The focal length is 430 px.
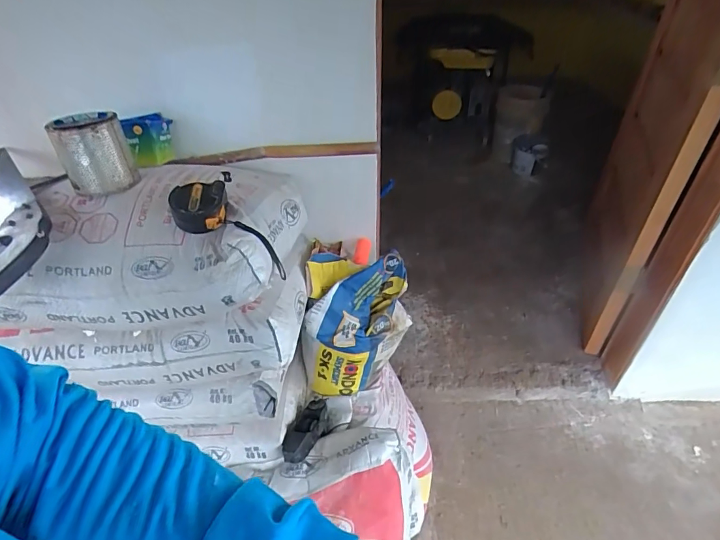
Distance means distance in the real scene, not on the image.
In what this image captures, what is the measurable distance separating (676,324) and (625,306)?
13.6 centimetres

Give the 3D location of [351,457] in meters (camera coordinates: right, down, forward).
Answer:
(-0.017, 0.369, 0.855)

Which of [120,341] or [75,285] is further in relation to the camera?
[120,341]

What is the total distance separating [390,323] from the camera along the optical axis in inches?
36.43

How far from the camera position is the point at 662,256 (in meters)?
1.215

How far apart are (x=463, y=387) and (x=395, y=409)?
499mm

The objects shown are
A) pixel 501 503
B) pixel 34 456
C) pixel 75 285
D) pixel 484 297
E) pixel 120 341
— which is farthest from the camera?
pixel 484 297

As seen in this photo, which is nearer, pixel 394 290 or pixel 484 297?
pixel 394 290

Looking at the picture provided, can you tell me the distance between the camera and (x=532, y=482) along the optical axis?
1298 millimetres

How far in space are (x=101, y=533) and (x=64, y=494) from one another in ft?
0.105

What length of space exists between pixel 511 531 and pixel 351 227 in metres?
0.958

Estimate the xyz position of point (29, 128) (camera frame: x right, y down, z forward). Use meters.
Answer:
(-0.651, -0.279, 0.854)

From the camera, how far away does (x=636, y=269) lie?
4.208 ft

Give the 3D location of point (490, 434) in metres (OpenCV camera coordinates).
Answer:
(0.420, 0.527, 1.396)

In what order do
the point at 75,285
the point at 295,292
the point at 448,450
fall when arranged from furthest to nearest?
the point at 448,450
the point at 295,292
the point at 75,285

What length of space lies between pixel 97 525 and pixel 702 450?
1.659 metres

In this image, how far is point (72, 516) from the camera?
26.1 cm

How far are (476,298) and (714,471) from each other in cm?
90.4

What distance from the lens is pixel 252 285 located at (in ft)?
2.035

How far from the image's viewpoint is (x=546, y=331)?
1.653m

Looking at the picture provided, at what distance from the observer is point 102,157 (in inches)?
26.10

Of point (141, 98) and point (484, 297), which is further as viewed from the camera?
point (484, 297)

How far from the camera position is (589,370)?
150.1 cm
